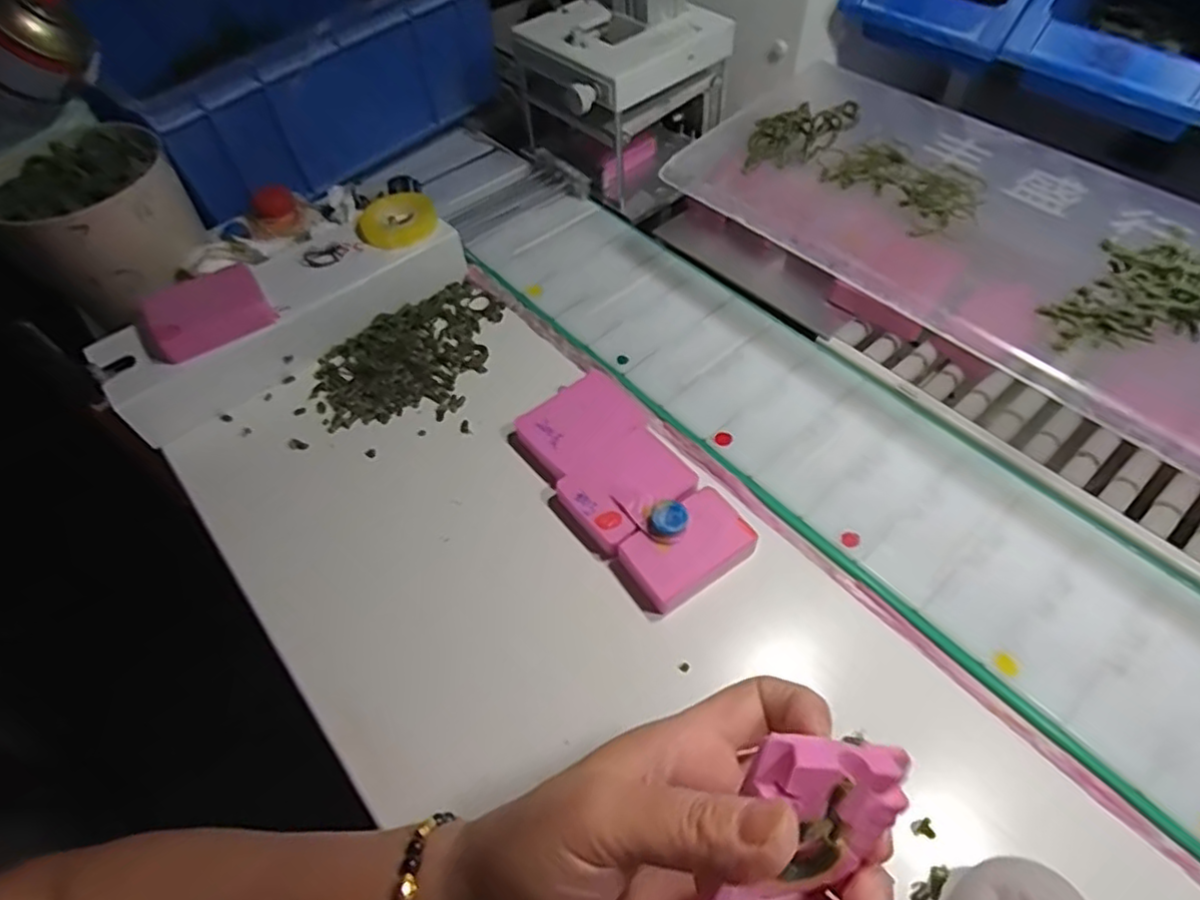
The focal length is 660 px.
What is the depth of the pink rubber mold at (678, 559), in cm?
36.7
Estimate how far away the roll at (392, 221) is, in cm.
50.0
